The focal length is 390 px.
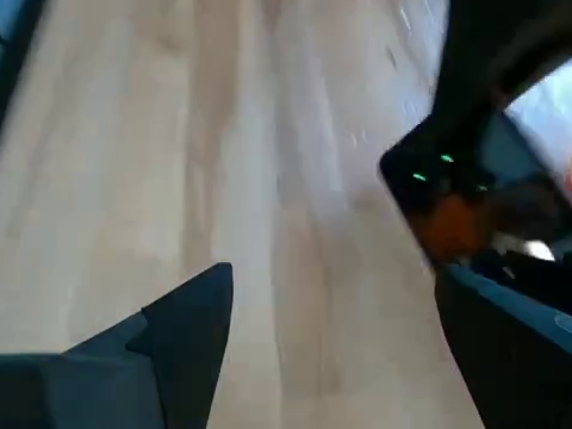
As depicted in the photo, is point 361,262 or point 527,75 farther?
point 361,262

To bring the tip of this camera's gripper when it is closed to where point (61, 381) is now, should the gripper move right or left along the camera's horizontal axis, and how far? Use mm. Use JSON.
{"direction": "left", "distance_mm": 41}

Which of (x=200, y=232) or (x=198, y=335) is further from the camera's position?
(x=200, y=232)

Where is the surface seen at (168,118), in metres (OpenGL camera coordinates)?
(-0.072, 0.059, -0.242)

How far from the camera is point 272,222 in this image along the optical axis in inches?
8.23

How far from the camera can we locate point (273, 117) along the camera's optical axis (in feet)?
0.817

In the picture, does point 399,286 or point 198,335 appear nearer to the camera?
point 198,335

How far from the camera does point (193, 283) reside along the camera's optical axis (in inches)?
3.57

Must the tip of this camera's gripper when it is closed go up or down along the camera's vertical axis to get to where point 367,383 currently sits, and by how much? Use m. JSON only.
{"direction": "down", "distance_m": 0.056}

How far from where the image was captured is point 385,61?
28.7 centimetres

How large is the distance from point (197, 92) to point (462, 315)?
0.220 m

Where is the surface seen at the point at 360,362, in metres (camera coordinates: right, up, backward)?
(0.034, -0.067, -0.172)

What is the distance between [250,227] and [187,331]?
0.133 metres

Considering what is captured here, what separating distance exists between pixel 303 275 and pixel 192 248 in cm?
5.8

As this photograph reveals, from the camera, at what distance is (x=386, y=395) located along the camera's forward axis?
164 mm

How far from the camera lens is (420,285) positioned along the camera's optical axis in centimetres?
19.2

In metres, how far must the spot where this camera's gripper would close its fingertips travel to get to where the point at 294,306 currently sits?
0.083

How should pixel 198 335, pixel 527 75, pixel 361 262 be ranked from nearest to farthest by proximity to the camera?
pixel 198 335
pixel 527 75
pixel 361 262

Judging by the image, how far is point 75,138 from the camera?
0.745 ft

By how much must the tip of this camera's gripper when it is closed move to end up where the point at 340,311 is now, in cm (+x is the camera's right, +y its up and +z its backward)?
(1.0, -2.8, -7.7)

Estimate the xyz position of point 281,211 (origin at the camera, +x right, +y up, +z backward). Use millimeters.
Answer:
(-2, 2, -213)

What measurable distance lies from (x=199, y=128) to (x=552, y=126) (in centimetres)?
24.2

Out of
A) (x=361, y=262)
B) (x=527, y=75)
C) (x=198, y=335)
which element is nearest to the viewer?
(x=198, y=335)

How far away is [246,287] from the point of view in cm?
18.9

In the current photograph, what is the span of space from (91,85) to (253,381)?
8.16 inches

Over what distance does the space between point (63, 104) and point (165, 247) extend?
0.119m

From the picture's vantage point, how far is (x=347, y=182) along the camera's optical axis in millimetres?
227
